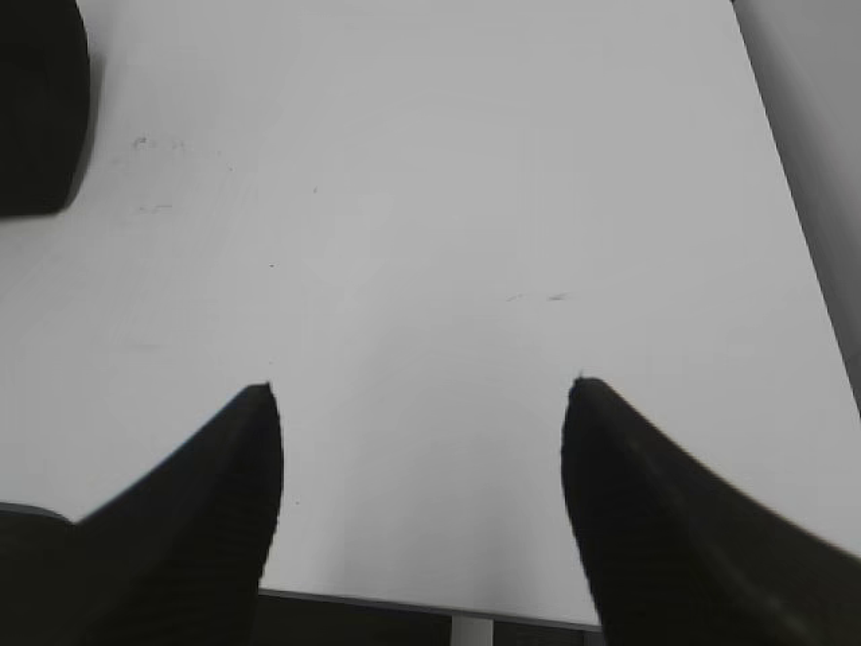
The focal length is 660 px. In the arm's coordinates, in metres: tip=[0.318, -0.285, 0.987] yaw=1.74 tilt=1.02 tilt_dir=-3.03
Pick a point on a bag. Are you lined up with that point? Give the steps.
Bag: at (41, 108)
Spot straight below the gripper: (376, 613)
Offset right in the image ≈ -0.176 m
Offset up in the image ≈ 0.220 m
Image right, in the arm's axes = (cos(yaw), sin(yaw)) = (cos(1.74), sin(1.74)) = (-0.168, 0.986)
Image up, in the arm's axes = (-sin(yaw), cos(yaw)) = (-0.986, -0.168)
Move = offset right · image right + offset up · image up = -0.176 · (-0.168, 0.986) + 0.220 · (-0.986, -0.168) = (-0.187, -0.210) m
Target = tip + move = (0.318, -0.285) + (-0.187, -0.210) = (0.131, -0.495) m
Length of the move = √((-0.187)² + (-0.210)²) = 0.281 m
Lined up (within 0.02 m)? 0.281 ≥ 0.02, so no
